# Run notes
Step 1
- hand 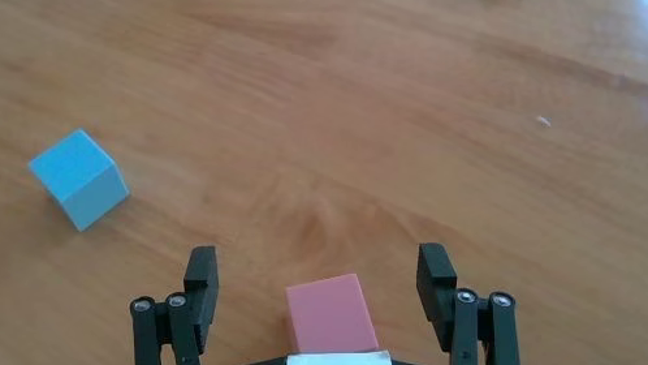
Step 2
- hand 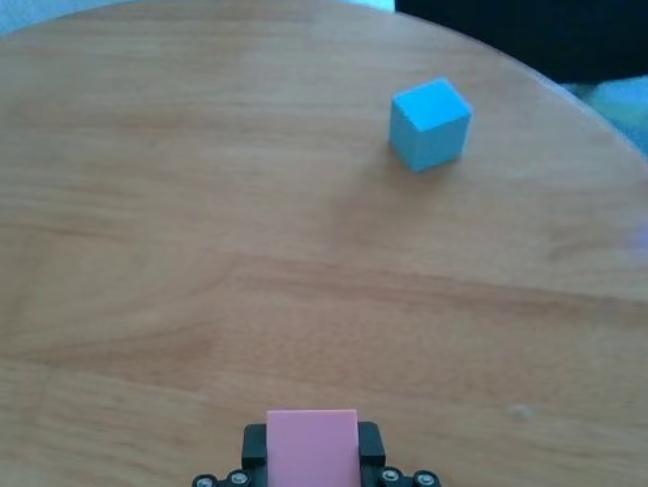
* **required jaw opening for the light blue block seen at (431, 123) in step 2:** 4.6cm
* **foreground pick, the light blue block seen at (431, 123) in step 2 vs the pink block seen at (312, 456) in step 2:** the pink block
